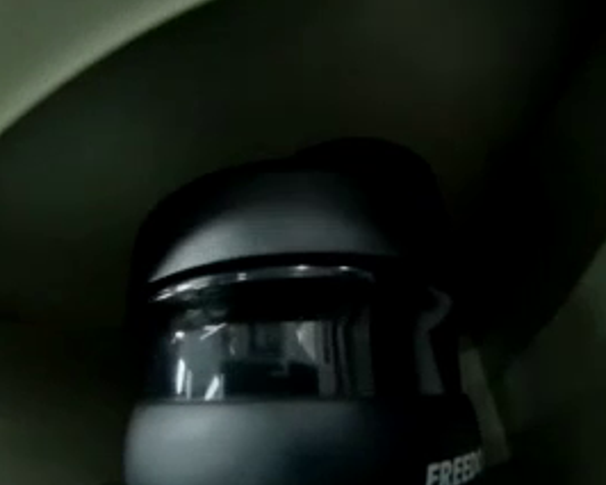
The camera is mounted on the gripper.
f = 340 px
As far as I can tell, the black flask @ (292,420) is 64 mm from the camera.
As far as I can tell, pixel (215,449) is 64 mm from the camera.
As far as I can tell, pixel (240,342) is 76 mm from the camera.
As far as I can tell, pixel (349,465) is 61 mm from the camera.
As far as I can tell, pixel (74,194) is 74 mm from the camera.
